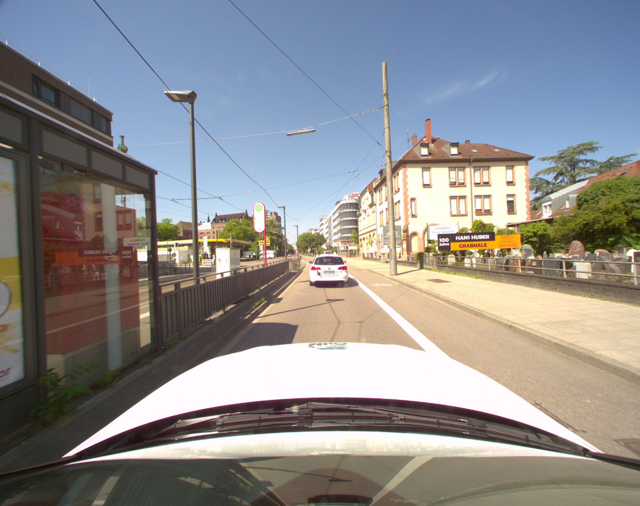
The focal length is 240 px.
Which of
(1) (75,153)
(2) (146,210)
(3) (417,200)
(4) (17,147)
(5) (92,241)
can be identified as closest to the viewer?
(4) (17,147)

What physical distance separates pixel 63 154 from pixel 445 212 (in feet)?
101

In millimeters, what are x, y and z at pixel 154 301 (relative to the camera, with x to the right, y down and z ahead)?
(-2403, 698, 3393)

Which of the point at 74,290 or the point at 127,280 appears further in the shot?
the point at 127,280

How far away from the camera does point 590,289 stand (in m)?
5.95

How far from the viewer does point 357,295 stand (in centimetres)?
811

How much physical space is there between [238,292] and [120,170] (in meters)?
4.39

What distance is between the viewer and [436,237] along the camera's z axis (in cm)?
1504

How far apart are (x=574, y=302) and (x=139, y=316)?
859cm

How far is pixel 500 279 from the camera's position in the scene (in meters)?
9.01

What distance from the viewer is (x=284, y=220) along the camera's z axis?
1681cm

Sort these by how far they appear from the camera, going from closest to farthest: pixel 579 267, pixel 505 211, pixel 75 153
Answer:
pixel 75 153
pixel 579 267
pixel 505 211

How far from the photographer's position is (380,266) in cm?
2027

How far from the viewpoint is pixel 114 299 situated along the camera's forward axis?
9.18 feet

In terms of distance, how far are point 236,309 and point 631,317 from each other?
7822 mm

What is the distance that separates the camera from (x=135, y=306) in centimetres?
311

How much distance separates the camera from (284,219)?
16.8m

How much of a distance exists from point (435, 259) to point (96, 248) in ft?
50.1

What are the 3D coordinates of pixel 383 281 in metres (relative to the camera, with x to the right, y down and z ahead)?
(2.87, 1.43, 11.57)

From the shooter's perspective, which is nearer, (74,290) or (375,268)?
(74,290)

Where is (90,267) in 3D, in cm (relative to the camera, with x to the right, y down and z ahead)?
(-249, 17, 255)

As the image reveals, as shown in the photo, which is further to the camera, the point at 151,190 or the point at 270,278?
the point at 270,278

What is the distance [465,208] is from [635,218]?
1533 centimetres
